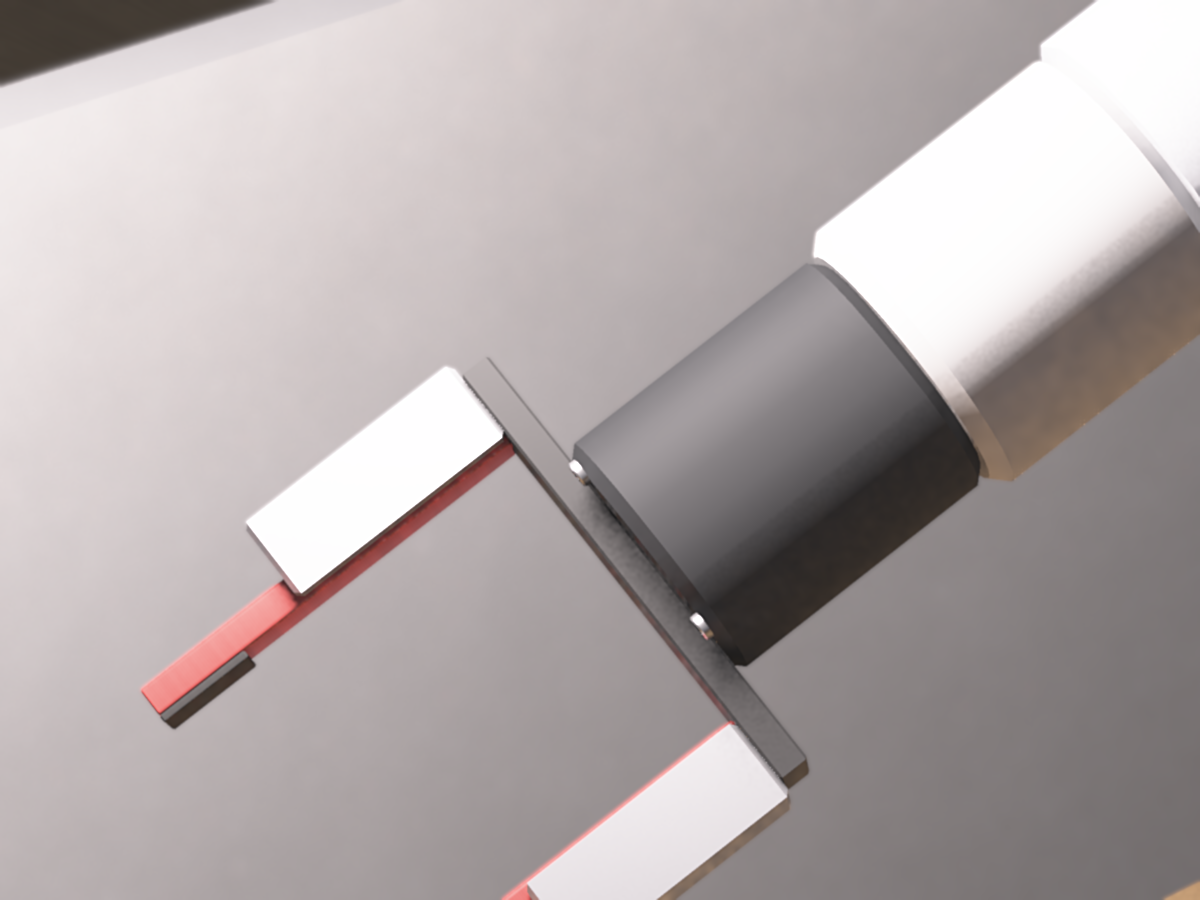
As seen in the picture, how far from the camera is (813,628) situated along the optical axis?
1.341m

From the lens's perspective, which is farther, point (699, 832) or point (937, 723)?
point (937, 723)

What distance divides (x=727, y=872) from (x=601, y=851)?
0.538 m

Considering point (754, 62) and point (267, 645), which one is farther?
point (754, 62)

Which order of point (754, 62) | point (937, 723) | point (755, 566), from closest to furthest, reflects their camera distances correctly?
point (755, 566), point (754, 62), point (937, 723)

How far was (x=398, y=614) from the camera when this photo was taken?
1235mm

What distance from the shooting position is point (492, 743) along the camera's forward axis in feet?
4.183

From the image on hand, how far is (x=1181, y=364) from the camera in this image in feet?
4.599

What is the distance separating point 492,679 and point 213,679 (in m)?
0.433

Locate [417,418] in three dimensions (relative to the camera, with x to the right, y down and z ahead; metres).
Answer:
(-0.032, -0.005, 0.838)

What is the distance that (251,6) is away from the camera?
12.486 feet

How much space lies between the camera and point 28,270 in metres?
1.117

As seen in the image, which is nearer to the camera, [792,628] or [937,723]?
[792,628]

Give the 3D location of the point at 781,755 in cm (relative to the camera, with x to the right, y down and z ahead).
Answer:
(3.1, 5.2, 82.1)

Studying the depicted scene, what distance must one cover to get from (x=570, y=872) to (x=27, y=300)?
1.125 ft

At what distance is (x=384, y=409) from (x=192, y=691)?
0.374 m

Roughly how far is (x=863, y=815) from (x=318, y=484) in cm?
57.0

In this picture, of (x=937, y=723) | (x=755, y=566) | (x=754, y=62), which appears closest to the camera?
(x=755, y=566)

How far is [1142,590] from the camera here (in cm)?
142.9

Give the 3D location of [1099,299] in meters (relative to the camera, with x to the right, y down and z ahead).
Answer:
(0.085, -0.026, 0.820)

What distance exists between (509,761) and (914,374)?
0.477 metres

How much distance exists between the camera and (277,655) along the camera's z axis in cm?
121.3

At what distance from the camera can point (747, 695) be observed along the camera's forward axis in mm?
824
